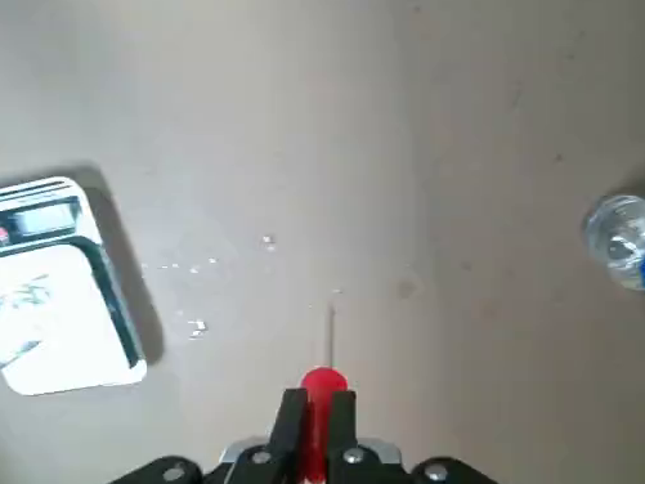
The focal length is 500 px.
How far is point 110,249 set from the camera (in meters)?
0.474

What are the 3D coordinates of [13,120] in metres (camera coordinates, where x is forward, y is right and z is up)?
(0.452, -0.272, 0.108)

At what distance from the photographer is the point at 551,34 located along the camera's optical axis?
1.150 ft

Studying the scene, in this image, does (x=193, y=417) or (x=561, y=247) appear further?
(x=193, y=417)

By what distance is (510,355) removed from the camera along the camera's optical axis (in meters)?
0.434

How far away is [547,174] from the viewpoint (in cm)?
38.1

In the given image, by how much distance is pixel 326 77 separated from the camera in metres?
0.390

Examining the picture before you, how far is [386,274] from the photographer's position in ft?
1.417

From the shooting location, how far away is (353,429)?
12.4 centimetres

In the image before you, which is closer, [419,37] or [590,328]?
[419,37]

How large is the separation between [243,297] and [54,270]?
0.168 metres

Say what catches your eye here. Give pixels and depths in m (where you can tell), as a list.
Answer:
- red dropper (319,424)
- balance (44,301): 0.465 m

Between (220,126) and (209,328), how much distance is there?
0.191 metres

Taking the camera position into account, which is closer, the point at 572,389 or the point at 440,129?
the point at 440,129

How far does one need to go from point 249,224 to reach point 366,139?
127 mm

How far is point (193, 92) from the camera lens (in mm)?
413

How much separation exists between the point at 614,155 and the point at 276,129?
0.873 ft

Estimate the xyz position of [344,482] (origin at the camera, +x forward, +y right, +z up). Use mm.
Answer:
(98, 4, -47)
